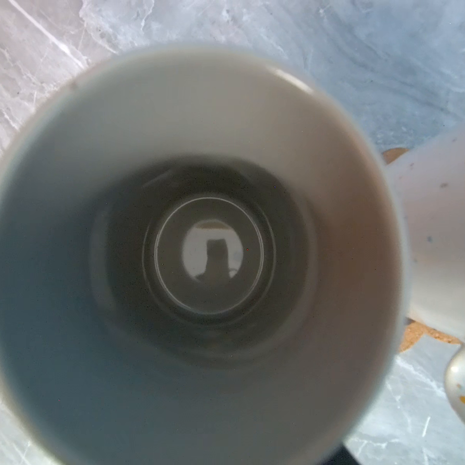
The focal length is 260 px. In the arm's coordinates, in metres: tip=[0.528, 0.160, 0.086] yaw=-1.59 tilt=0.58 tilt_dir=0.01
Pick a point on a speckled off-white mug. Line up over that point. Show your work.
Speckled off-white mug: pixel (460, 241)
Spot straight below the gripper: (218, 324)
Offset right in the image ≈ 0.074 m
Offset up in the image ≈ 0.043 m
Image right, in the arm's axes = (cos(yaw), sin(yaw)) = (cos(-1.59), sin(-1.59)) = (-0.019, -1.000)
Image up, in the arm's axes = (-sin(yaw), cos(yaw)) = (1.000, -0.019)
Move = offset right · image right + offset up · image up = 0.074 · (-0.019, -1.000) + 0.043 · (1.000, -0.019) = (0.042, -0.075) m
New position = tip + move = (0.528, 0.160) + (0.042, -0.075) = (0.570, 0.085) m
Distance to move = √(0.042² + (-0.075)²) = 0.086 m
Lined up before moving (within 0.02 m)? 0.086 ≥ 0.02, so no
